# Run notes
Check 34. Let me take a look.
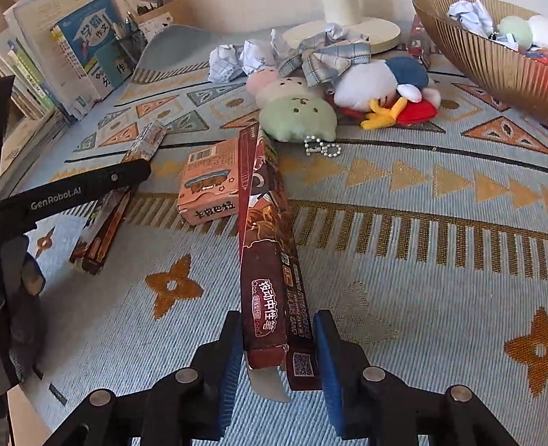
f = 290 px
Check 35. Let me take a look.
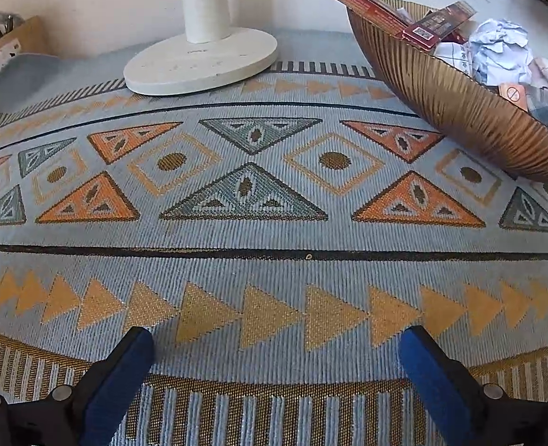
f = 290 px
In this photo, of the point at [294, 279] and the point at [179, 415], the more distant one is the point at [294, 279].
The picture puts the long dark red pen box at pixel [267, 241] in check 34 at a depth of 5.0 inches.
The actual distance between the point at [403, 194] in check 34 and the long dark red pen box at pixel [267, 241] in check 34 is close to 3.4 inches.
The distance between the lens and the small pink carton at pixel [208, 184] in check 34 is 6.8 inches.
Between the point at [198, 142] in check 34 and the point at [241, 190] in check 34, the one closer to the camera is the point at [241, 190] in check 34.
